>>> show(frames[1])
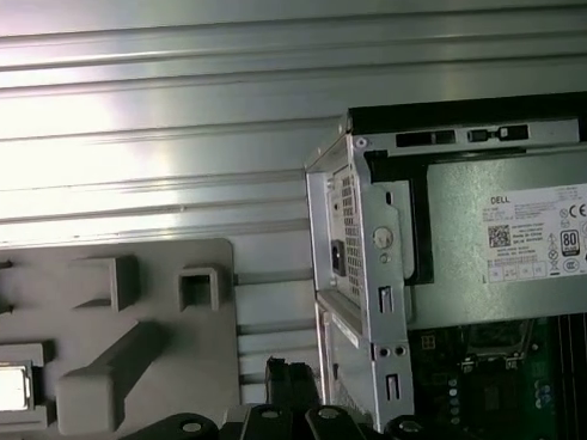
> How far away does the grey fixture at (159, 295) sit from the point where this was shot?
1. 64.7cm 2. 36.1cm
2
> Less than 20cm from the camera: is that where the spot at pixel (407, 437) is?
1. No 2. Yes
2
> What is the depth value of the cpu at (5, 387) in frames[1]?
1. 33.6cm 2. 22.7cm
1
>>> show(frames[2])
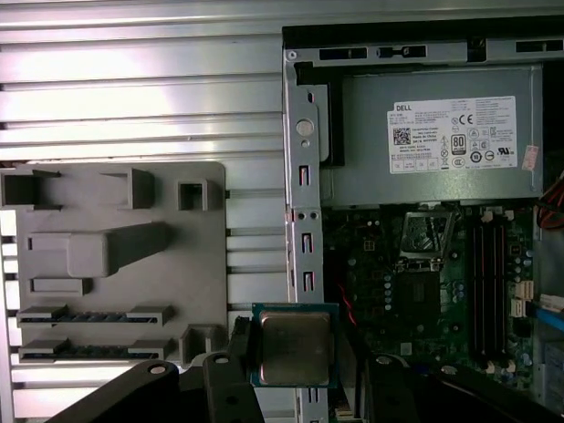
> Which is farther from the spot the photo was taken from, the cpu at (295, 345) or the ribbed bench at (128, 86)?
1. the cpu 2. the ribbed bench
2
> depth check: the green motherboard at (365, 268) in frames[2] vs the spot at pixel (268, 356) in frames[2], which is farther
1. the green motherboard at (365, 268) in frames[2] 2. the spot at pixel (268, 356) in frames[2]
1
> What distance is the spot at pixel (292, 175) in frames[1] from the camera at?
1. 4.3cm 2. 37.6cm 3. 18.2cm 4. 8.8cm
2
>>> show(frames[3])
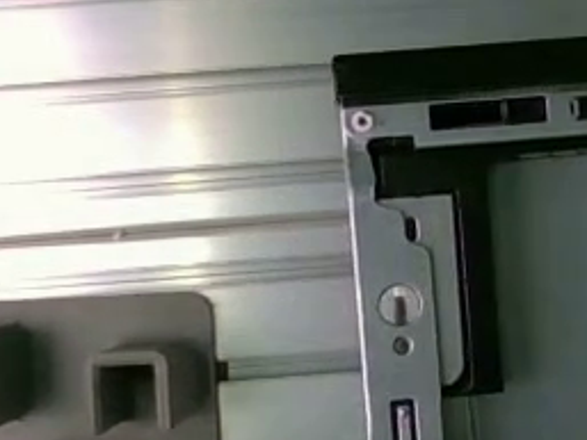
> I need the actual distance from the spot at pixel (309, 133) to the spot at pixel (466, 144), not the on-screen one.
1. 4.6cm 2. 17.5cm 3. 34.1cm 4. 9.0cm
2
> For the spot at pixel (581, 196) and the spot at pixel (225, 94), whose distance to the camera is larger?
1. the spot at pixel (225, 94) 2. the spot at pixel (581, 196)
1
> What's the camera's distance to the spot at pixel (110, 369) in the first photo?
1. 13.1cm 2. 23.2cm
2
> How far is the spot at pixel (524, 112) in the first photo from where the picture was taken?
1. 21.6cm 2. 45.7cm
1
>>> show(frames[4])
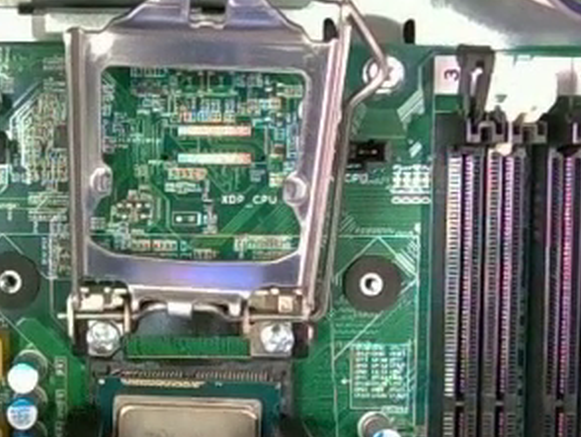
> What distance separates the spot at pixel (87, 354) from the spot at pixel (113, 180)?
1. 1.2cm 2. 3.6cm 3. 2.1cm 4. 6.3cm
2
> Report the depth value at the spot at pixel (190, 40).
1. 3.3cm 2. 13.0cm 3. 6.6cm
2
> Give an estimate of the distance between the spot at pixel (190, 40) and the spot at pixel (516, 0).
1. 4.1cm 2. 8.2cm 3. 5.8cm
2
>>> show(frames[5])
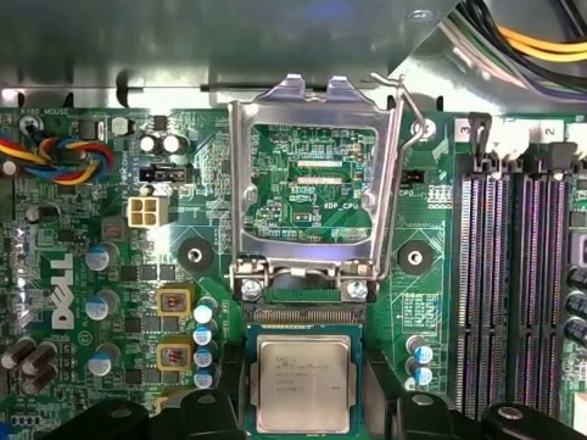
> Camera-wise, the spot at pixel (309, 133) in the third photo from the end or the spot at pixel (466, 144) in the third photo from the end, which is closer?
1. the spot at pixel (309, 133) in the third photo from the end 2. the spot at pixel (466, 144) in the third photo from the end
2
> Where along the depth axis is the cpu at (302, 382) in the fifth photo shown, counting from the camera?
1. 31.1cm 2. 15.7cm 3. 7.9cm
2
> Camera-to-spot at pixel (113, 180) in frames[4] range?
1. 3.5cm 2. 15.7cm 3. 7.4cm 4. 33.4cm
2
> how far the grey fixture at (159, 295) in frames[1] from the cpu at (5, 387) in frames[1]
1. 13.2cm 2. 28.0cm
1
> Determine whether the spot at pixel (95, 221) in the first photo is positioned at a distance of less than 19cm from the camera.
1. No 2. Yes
1
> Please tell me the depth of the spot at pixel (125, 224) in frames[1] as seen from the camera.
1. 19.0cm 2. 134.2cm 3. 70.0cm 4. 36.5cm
4
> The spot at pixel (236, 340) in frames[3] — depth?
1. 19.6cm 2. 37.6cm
2
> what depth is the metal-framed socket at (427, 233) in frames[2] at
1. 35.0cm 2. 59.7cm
1
